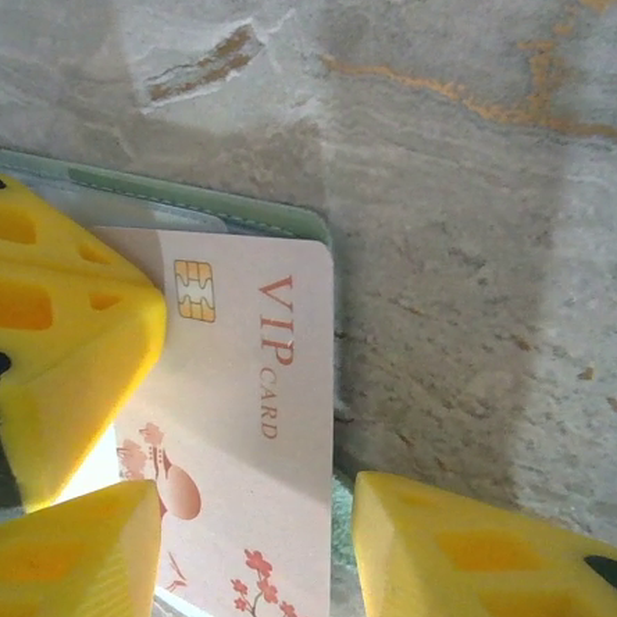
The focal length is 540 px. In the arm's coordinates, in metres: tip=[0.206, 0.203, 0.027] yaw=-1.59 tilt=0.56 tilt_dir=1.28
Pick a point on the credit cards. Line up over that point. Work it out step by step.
Credit cards: pixel (250, 423)
Spot straight below the gripper: (290, 465)
Gap right in the image: about -0.008 m
Gap up in the image: about 0.007 m
Image right, in the arm's axes = (cos(yaw), sin(yaw)) = (cos(-1.59), sin(-1.59)) = (-0.019, -1.000)
Image up, in the arm's axes = (-sin(yaw), cos(yaw)) = (1.000, -0.019)
Move = gap right * image right + gap up * image up = -0.008 * (-0.019, -1.000) + 0.007 * (1.000, -0.019) = (0.007, 0.008) m
New position = tip + move = (0.206, 0.203) + (0.007, 0.008) = (0.213, 0.211) m
Length of the move = sqrt(0.007^2 + 0.008^2) = 0.011 m
Lined up already (within 0.02 m)? 0.011 < 0.02, so yes
